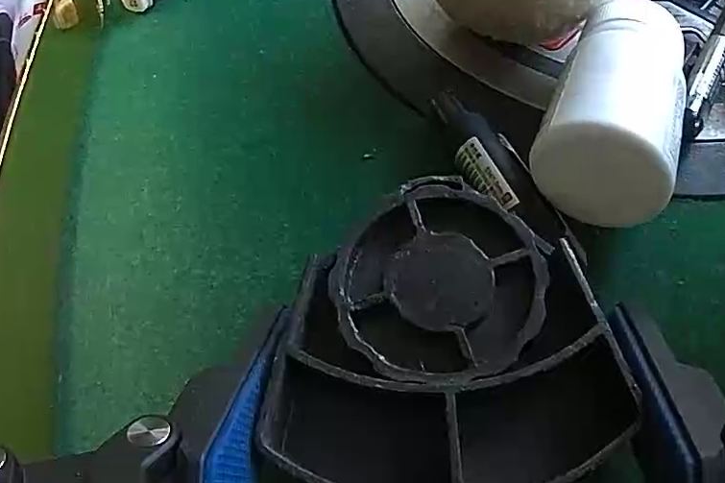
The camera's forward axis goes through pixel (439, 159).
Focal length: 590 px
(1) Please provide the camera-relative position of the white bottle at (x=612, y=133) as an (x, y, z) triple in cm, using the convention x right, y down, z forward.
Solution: 3.4, -0.7, 11.9
